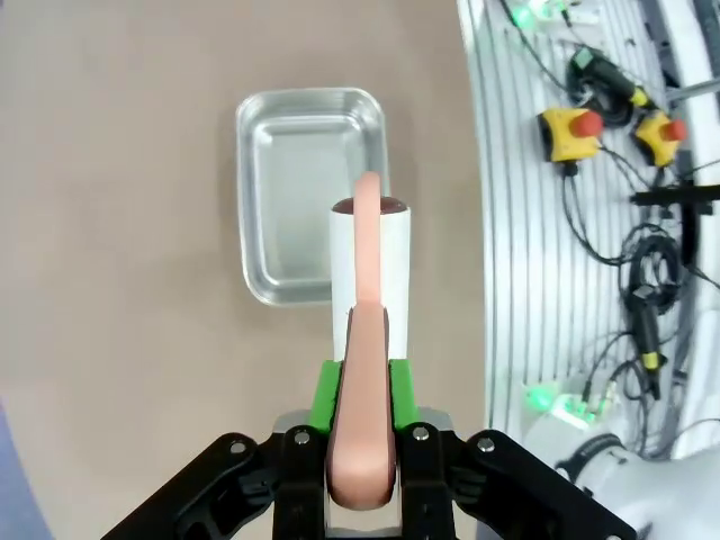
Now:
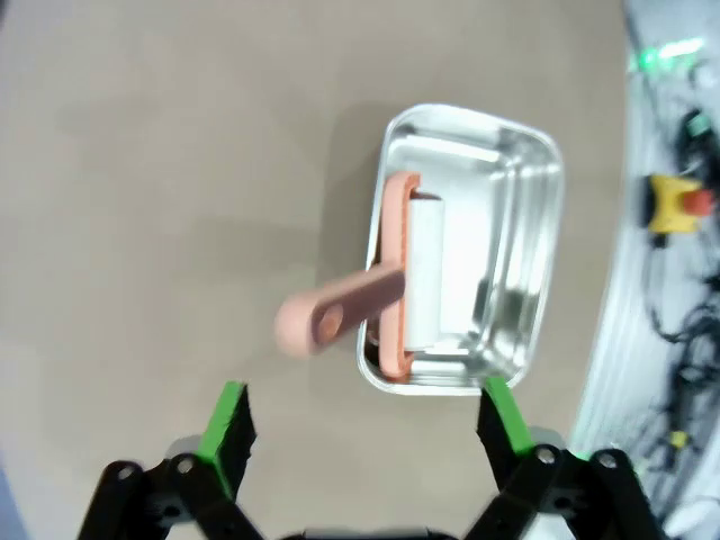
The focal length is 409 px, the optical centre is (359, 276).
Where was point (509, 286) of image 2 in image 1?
hidden
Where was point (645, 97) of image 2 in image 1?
[524, 46]
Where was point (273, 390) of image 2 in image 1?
[207, 334]
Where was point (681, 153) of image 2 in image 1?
[574, 86]
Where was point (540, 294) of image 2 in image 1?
hidden
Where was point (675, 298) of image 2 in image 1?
[605, 222]
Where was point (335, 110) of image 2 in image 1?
[216, 115]
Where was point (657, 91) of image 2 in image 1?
[538, 38]
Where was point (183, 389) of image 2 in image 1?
[141, 345]
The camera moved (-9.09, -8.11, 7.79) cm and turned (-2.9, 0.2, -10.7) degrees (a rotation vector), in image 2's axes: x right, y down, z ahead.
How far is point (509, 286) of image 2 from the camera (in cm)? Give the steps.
Match in image 1: hidden, so can't triangulate
Depth ≈ 30.7 cm
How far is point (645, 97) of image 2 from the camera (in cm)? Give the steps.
Match in image 1: (524, 46)
Lens distortion: too large to triangulate
Depth ≈ 46.8 cm
